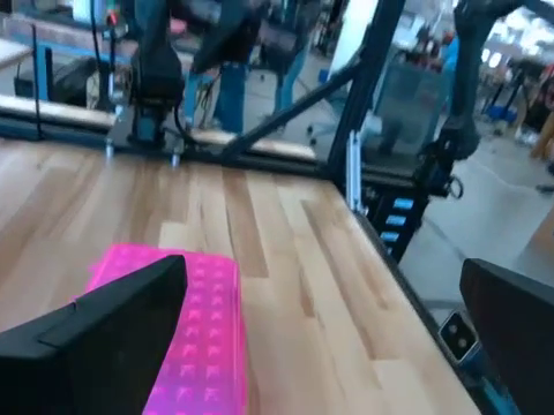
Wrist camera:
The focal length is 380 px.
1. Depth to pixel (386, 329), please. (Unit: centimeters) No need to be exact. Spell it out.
forty-two centimetres
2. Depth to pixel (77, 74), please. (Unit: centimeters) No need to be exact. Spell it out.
two hundred nine centimetres
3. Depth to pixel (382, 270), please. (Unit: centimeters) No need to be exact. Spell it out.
fifty-three centimetres
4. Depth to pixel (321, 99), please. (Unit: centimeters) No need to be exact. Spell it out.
sixty-seven centimetres
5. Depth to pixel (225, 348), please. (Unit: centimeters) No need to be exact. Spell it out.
twenty-eight centimetres
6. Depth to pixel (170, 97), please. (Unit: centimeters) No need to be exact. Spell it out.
sixty-three centimetres
